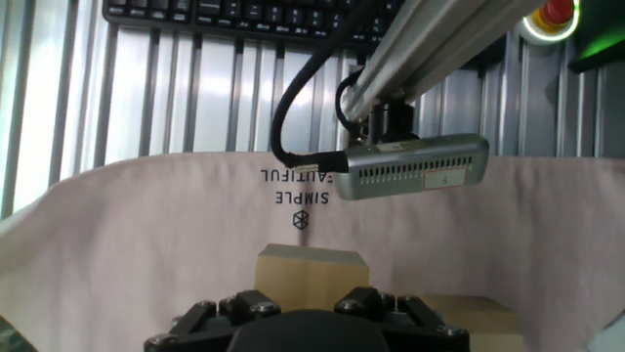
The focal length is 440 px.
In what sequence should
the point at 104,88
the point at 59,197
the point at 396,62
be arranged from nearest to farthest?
the point at 396,62, the point at 59,197, the point at 104,88

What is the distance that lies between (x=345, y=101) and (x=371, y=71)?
0.369ft

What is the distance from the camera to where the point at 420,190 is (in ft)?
0.802

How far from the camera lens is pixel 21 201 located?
0.409 m

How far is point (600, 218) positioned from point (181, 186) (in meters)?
0.405

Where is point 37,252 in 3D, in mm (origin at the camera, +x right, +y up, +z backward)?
(-253, -73, -404)

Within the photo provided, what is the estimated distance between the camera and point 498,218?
0.428 meters

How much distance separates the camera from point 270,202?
1.368ft

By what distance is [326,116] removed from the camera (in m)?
0.430

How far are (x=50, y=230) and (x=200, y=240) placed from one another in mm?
135

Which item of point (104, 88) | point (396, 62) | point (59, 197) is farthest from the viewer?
point (104, 88)

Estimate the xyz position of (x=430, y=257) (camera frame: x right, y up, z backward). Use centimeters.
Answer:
(11.0, -8.2, -42.4)

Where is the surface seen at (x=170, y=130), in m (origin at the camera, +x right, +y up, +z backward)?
(-0.138, 0.039, -0.420)

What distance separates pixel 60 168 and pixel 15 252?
0.085 meters

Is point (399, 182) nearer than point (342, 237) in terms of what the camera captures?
Yes

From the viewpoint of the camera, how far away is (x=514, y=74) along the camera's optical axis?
0.440 m

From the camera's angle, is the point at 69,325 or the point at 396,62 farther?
the point at 69,325

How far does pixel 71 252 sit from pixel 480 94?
416 mm

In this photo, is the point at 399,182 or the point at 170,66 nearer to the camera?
the point at 399,182

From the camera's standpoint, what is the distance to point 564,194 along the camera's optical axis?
0.433 m

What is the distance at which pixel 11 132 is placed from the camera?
412 mm

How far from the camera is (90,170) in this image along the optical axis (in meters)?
0.393

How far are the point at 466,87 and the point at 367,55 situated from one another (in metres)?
0.103
